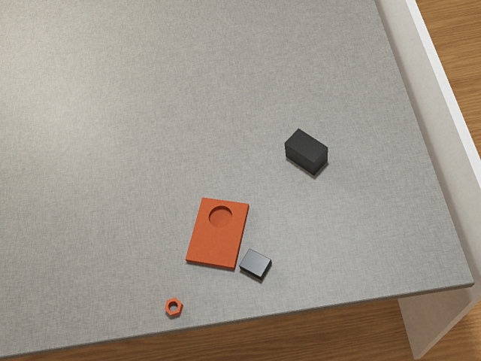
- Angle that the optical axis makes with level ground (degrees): 61 deg
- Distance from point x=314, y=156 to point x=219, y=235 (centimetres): 26.8 cm
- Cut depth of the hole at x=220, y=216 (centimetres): 1.4 cm
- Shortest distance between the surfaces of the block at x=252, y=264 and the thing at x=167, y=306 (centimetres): 13.9 cm
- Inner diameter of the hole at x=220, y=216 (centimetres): 5.3 cm
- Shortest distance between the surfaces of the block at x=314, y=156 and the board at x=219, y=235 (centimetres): 15.0 cm
